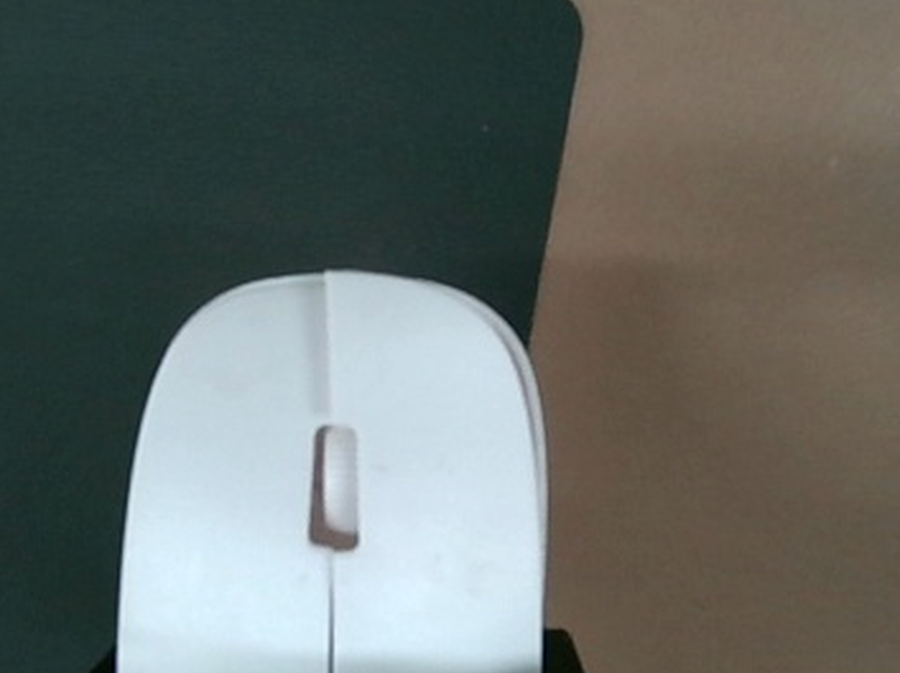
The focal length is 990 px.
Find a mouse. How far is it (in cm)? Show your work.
Location: (335, 523)
Opposite edges: (121, 604), (541, 604)
Size in pixels = 541 − 121 = 420 px
True size ≈ 5.6 cm
Depth = focal length × true size ÷ size in pixels = 990 × 5.6 ÷ 420 = 13.2 cm
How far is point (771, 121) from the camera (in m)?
0.216
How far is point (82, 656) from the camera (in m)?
0.275
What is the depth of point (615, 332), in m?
0.231
